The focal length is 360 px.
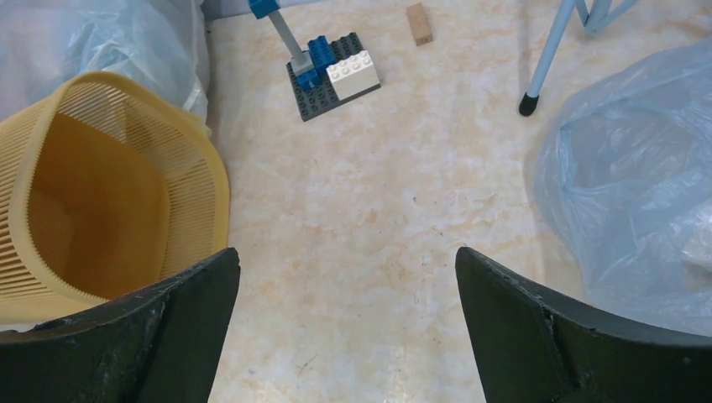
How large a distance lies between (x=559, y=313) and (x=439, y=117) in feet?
1.44

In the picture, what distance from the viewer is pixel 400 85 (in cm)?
53.3

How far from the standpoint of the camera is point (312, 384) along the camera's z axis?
1.299ft

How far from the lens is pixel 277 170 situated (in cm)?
53.2

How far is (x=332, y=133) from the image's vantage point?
0.53 metres

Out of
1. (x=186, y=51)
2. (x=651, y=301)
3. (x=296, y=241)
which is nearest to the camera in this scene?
(x=651, y=301)

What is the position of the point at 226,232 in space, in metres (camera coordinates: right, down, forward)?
(-0.184, 0.040, 0.512)

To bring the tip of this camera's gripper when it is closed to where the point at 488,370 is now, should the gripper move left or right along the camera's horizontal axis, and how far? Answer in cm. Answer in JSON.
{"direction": "right", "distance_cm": 4.6}

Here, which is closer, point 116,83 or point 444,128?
point 116,83

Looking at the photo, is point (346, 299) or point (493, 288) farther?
point (346, 299)

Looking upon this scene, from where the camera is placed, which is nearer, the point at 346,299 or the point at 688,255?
the point at 688,255

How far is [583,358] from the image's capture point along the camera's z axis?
6.7cm

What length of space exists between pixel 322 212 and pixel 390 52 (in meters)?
0.28

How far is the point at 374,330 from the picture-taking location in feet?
1.31

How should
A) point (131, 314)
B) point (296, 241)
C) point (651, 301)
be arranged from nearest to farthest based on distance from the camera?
point (131, 314)
point (651, 301)
point (296, 241)

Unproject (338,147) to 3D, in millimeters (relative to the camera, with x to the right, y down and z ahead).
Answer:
(-25, -81, 518)

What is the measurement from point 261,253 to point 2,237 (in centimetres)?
25.2

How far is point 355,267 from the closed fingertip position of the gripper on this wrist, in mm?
293

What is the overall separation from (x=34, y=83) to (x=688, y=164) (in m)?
0.76

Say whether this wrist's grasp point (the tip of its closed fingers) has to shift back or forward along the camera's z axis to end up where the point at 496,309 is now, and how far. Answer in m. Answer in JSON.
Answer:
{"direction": "back", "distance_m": 0.041}

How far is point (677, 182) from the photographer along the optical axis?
0.902ft

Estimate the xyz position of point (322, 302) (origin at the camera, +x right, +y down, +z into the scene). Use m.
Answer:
(-0.040, 0.117, 0.431)

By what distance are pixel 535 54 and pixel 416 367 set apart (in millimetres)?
430

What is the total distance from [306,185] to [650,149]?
14.82 inches

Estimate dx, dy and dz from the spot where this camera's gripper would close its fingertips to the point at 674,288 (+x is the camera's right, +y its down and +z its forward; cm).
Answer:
(24.3, 4.3, 12.0)

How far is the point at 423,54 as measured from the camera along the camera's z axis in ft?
1.79

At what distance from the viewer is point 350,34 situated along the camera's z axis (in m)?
0.59
